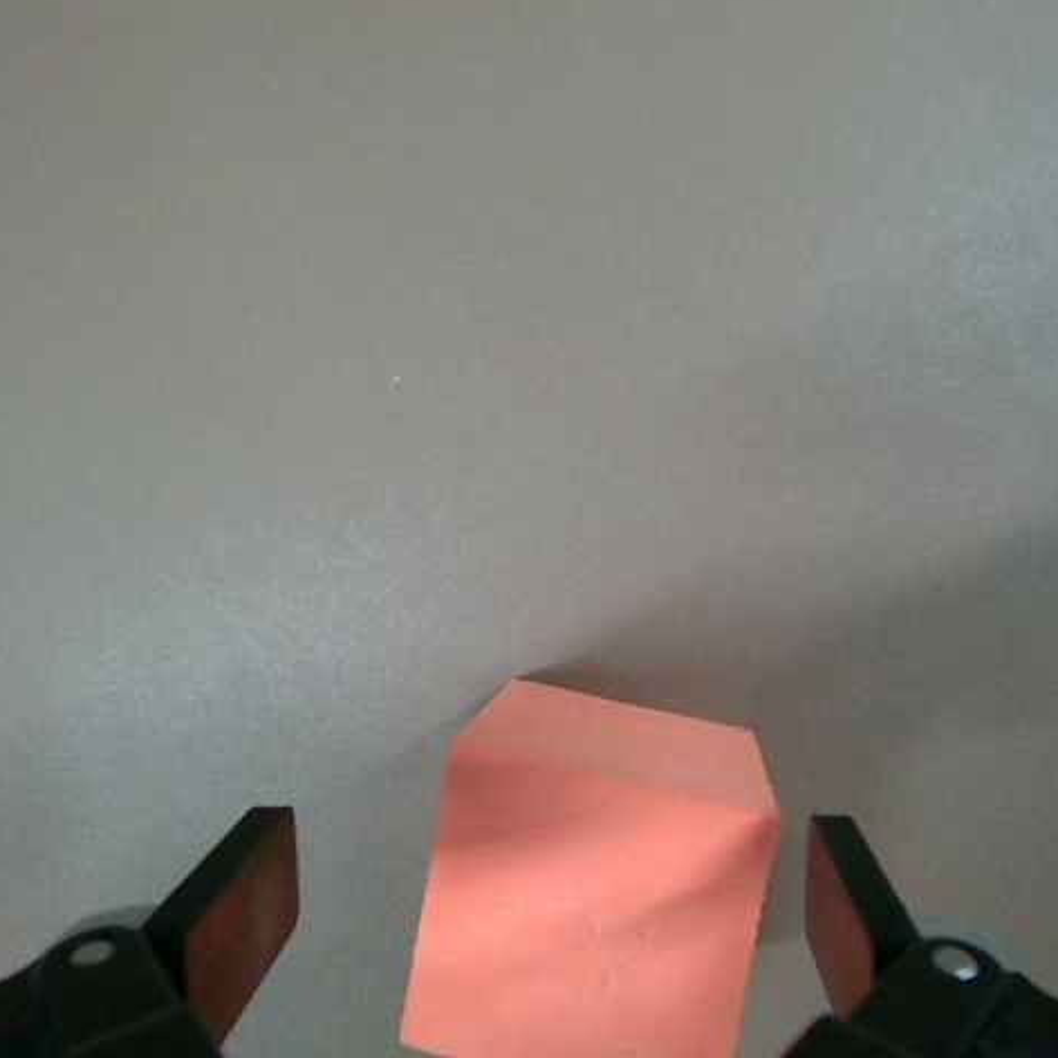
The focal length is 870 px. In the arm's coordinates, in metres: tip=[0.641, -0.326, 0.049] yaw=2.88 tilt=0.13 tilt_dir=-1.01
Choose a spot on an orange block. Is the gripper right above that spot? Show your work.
Orange block: pixel (604, 855)
Spot straight below the gripper: (553, 858)
Gap right in the picture ≈ 0.011 m
Gap up in the picture ≈ 0.002 m
Picture right, in the arm's axes = (cos(yaw), sin(yaw)) = (cos(2.88), sin(2.88)) = (-0.966, 0.259)
Picture up, in the arm's axes = (-sin(yaw), cos(yaw)) = (-0.259, -0.966)
Move = gap right × picture right + gap up × picture up = 0.011 × (-0.966, 0.259) + 0.002 × (-0.259, -0.966) = (-0.011, 0.001) m
Target = tip + move = (0.641, -0.326) + (-0.011, 0.001) = (0.630, -0.325) m
Length of the move = √((-0.011)² + 0.001²) = 0.011 m
Lined up (within 0.02 m)? 0.011 < 0.02, so yes
